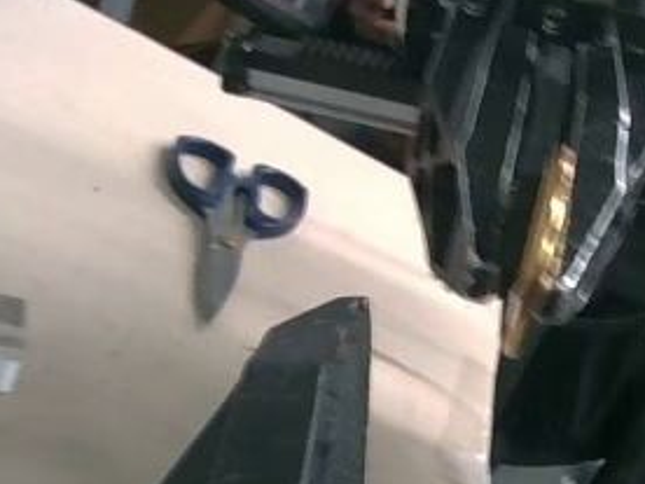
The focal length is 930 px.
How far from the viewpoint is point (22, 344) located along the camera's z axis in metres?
0.294

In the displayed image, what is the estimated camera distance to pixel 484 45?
15.8 centimetres

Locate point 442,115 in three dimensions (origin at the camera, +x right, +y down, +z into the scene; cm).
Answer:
(1.9, -2.0, 14.7)

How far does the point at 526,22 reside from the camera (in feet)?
0.534

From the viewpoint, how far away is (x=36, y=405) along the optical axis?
285mm

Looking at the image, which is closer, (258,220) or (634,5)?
(634,5)

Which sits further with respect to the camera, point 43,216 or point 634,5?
point 43,216

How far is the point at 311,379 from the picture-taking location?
0.257ft

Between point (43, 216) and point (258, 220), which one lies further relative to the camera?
point (258, 220)

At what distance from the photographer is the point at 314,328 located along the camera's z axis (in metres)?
0.091

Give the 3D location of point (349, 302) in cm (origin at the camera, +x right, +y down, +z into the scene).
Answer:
(0.3, 0.7, 10.2)

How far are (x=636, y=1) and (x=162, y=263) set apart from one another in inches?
10.28

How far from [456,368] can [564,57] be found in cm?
28.3

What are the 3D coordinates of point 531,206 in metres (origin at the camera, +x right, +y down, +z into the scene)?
(0.030, -0.005, 0.129)

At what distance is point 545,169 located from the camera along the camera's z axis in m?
0.134

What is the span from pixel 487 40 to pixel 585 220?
0.148ft

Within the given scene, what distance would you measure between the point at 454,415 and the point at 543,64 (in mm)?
258

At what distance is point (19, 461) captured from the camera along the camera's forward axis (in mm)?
263

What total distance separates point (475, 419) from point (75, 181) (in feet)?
0.663

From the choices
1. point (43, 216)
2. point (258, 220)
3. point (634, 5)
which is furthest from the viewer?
point (258, 220)

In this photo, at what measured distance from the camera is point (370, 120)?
19.2 centimetres

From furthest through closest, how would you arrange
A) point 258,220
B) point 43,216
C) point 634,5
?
point 258,220
point 43,216
point 634,5

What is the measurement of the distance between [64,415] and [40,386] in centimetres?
1.3
